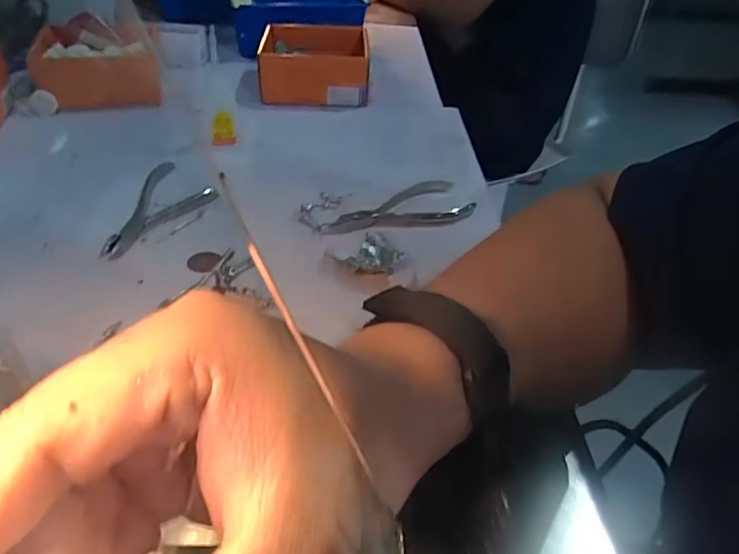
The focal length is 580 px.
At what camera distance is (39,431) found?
117 millimetres

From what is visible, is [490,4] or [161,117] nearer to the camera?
[161,117]

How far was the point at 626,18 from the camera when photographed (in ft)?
4.061

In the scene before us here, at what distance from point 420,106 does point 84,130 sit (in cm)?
35.8

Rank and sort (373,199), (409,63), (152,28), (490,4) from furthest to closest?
(490,4)
(409,63)
(152,28)
(373,199)

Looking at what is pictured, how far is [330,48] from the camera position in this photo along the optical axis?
746 mm

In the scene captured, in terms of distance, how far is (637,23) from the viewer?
1.242 m

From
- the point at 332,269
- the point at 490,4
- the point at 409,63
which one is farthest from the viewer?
the point at 490,4

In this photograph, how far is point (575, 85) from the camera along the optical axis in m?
1.319

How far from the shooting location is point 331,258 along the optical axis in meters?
0.400

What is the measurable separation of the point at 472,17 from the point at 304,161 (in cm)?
67.3

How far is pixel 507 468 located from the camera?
0.200 m

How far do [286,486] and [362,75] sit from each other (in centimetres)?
57.2

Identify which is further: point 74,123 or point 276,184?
point 74,123

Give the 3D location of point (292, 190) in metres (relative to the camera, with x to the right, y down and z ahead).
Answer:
(-0.062, -0.069, 0.471)

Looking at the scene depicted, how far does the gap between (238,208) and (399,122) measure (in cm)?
25.2

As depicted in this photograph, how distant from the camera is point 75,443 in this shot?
118 mm

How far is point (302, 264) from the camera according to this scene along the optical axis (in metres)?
0.417

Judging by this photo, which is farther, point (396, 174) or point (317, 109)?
point (317, 109)

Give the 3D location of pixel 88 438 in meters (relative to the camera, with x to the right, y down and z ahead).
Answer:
(-0.057, 0.033, 0.119)

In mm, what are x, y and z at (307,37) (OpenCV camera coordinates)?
(-77, -299, 729)

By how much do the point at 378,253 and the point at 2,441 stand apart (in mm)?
314

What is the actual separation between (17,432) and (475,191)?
428 mm
